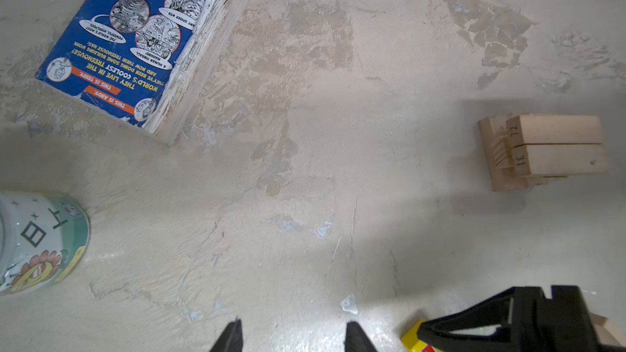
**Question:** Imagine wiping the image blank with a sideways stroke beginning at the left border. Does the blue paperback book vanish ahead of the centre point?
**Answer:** yes

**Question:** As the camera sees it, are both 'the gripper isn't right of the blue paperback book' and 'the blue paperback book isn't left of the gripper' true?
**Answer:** no

